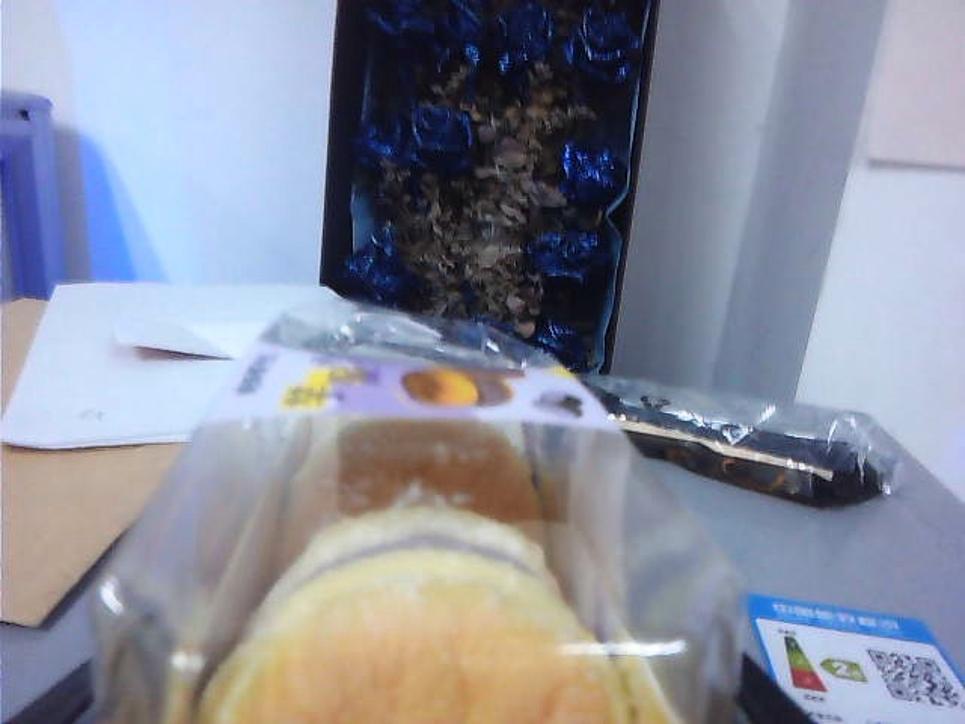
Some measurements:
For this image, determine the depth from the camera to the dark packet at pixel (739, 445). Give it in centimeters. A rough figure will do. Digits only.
24
